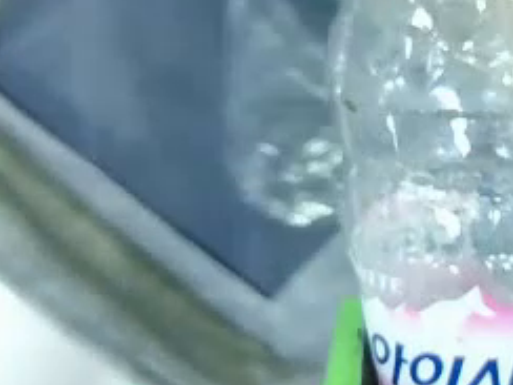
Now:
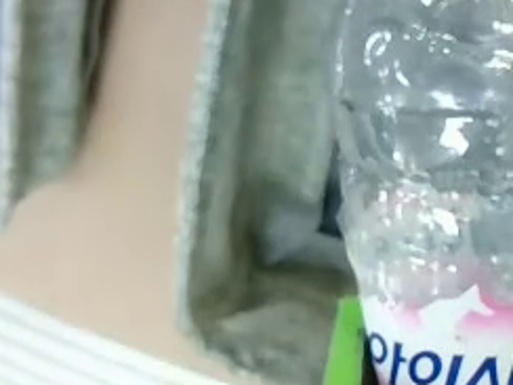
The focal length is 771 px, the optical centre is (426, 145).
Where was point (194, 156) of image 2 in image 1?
out of view
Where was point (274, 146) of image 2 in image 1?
out of view
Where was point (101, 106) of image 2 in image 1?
out of view
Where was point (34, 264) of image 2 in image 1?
out of view
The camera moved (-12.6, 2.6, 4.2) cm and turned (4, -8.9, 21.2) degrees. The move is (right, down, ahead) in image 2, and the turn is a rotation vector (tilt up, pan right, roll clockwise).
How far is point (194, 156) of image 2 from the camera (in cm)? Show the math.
In image 1: out of view, so can't triangulate
Estimated depth ≈ 24.8 cm
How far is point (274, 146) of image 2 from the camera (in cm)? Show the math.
In image 1: out of view, so can't triangulate
Estimated depth ≈ 32.0 cm
